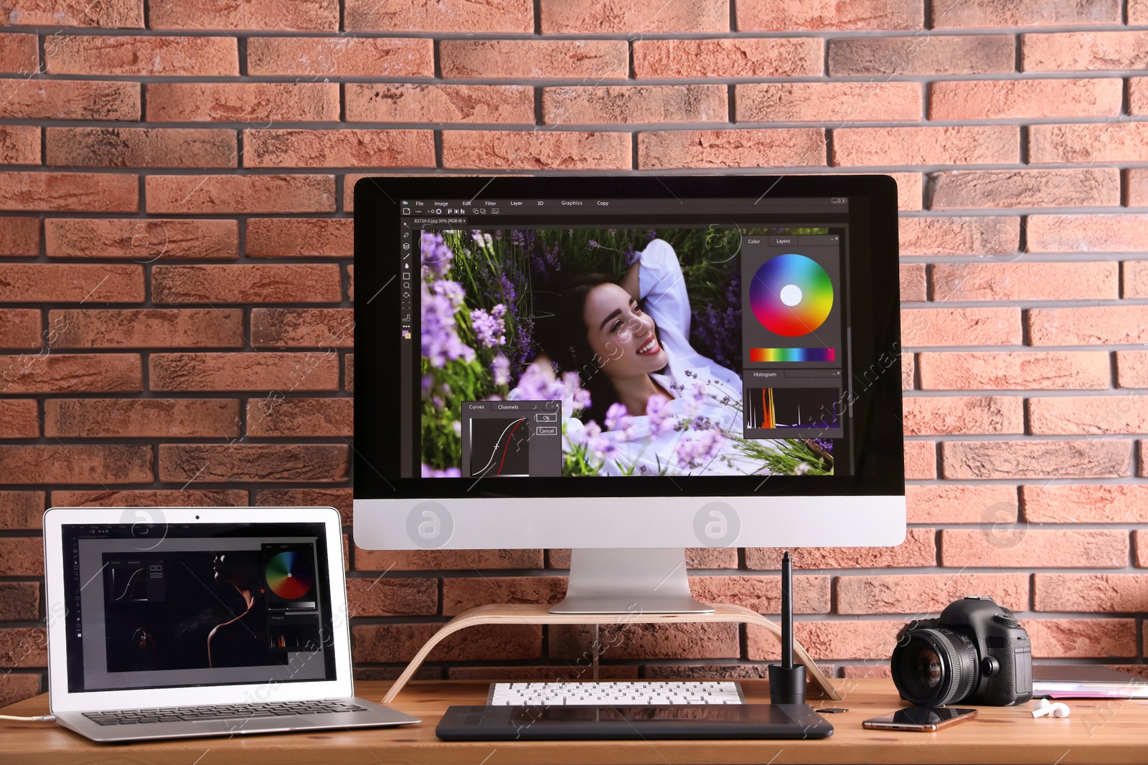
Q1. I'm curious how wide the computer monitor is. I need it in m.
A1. Around 0.62 m.

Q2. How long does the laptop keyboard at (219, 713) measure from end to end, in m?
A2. Around 0.29 m.

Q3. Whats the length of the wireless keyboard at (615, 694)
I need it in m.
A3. Around 0.27 m.

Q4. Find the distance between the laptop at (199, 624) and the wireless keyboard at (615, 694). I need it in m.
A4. Around 0.46 m.

